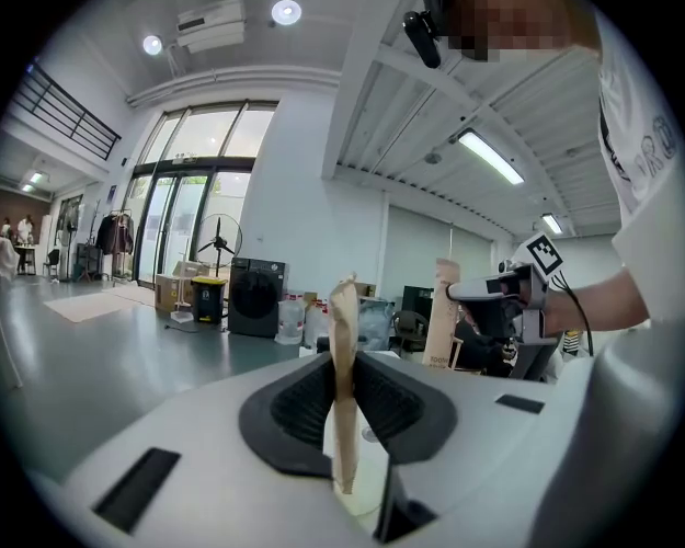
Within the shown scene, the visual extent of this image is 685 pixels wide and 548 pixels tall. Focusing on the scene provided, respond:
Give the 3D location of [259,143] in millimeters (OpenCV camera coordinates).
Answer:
(-1610, -2558, 2504)

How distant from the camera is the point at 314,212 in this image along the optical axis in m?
2.482

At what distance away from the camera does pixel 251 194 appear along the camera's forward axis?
2.257 m

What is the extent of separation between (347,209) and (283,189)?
1.093m

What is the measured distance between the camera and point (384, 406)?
7.1cm

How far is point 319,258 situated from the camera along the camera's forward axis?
251.9 cm

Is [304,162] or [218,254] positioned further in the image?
[304,162]

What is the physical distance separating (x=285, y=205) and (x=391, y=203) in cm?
187.0

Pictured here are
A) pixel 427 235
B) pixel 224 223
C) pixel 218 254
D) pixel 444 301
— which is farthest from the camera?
pixel 427 235

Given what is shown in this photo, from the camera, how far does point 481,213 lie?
10.007 ft

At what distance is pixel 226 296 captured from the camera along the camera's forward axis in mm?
2253

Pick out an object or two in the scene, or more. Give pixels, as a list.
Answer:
- thinner tan strip [342, 355]

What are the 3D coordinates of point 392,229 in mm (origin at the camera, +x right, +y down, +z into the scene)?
(928, -819, 2917)

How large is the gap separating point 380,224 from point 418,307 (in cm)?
150.8

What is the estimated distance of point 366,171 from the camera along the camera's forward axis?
255.9cm

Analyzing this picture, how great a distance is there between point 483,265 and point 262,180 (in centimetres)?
534.4

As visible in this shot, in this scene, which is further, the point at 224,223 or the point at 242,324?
the point at 224,223

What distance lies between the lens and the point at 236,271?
5.099ft
